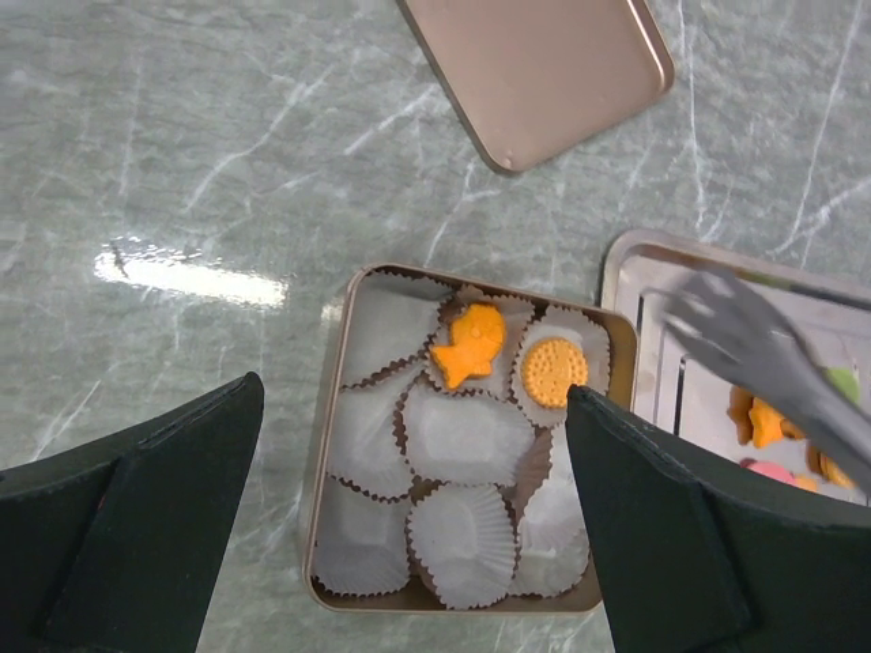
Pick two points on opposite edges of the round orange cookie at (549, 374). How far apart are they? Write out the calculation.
Physical size ~ 4.8 cm
Opposite edges: (530, 397), (575, 344)
Apparent size = sqrt((575 - 530)**2 + (397 - 344)**2) = 70 px
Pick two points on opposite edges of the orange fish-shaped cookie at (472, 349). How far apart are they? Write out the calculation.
Physical size ~ 3.8 cm
Opposite edges: (451, 326), (491, 369)
Apparent size = sqrt((491 - 451)**2 + (369 - 326)**2) = 59 px
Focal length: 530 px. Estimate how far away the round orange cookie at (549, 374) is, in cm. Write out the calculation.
Depth = focal length * physical size / apparent size = 530 * 4.8 / 70 = 36.3 cm
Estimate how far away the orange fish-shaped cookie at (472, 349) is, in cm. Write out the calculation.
Depth = focal length * physical size / apparent size = 530 * 3.8 / 59 = 34.1 cm
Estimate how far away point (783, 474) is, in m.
0.42
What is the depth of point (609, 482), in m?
0.11
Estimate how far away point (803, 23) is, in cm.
47.8
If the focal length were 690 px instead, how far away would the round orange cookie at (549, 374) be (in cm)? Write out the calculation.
Depth = focal length * physical size / apparent size = 690 * 4.8 / 70 = 47.3 cm
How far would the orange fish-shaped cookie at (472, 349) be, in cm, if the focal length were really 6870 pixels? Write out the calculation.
Depth = focal length * physical size / apparent size = 6870 * 3.8 / 59 = 442.5 cm
